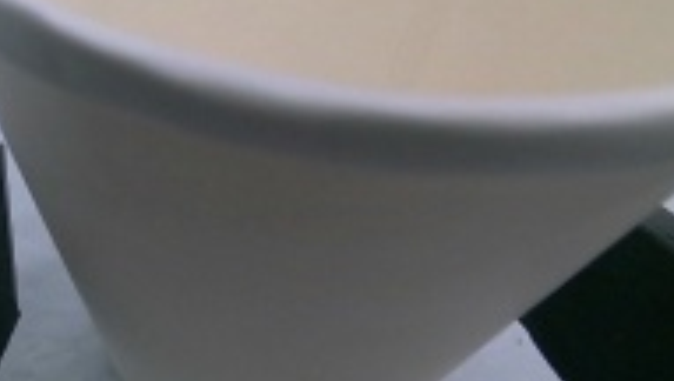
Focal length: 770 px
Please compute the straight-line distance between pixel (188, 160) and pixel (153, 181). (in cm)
0.4 cm

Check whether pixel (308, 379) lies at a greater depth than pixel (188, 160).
yes

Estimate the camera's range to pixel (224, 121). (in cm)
3.3 cm

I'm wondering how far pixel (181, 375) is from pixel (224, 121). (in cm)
4.1 cm

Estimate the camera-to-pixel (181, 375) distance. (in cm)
6.8 cm

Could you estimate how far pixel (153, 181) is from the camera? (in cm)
4.0 cm

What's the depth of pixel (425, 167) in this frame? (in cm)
3.5 cm

